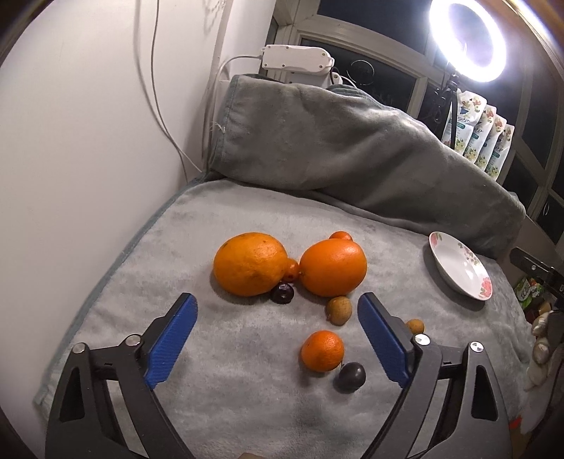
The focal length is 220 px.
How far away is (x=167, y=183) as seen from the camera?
11.89 inches

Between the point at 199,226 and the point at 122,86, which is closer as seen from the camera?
the point at 122,86

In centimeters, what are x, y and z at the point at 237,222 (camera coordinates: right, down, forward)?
(-5.8, -1.7, 30.3)

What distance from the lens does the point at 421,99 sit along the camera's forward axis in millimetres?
780

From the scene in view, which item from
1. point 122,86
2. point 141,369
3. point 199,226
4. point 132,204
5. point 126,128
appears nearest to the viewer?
point 141,369

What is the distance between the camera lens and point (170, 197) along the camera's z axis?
1.051 feet

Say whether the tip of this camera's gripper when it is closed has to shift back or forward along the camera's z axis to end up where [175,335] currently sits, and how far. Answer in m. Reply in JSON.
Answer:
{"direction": "back", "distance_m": 0.049}

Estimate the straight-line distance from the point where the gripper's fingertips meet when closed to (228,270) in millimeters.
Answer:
71

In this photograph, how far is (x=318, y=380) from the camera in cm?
15.4

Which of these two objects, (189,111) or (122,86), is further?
(189,111)

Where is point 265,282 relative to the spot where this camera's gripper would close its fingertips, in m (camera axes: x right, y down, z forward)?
(-0.011, 0.008, 0.060)

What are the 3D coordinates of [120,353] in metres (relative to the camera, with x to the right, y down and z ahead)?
(-0.059, 0.044, 0.056)

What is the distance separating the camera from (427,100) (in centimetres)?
77.4

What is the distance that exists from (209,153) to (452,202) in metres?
0.51

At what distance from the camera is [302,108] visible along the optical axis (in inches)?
12.39

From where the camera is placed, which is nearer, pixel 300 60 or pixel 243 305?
pixel 243 305

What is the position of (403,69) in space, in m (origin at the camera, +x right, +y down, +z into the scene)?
(0.642, -0.848, 0.723)

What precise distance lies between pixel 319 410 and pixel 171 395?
0.386 feet

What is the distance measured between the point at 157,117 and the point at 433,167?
0.46 meters

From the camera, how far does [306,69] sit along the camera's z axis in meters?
0.28

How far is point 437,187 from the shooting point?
337mm

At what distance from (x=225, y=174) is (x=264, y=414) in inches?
13.86

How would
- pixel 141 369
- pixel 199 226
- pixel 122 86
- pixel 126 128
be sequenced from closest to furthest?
pixel 141 369 → pixel 122 86 → pixel 126 128 → pixel 199 226

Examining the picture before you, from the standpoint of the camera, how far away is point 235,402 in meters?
0.13

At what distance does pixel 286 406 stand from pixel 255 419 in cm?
2.7

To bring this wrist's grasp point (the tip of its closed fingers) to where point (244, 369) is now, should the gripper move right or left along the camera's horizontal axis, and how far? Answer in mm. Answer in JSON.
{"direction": "left", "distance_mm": 27}

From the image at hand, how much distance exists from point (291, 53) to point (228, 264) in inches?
14.22
